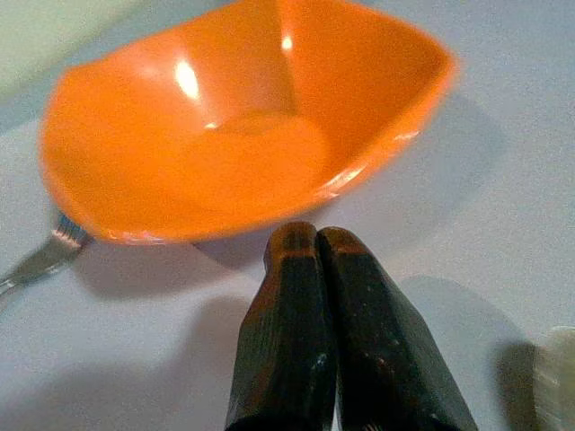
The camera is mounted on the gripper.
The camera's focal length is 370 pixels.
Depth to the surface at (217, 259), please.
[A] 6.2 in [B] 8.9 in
A
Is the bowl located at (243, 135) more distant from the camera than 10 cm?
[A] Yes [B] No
A
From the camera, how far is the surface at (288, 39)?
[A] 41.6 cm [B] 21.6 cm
B
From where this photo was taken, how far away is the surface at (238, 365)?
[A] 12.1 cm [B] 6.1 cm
B
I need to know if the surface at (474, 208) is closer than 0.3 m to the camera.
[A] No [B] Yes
B
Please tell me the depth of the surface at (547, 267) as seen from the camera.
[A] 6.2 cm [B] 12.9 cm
B
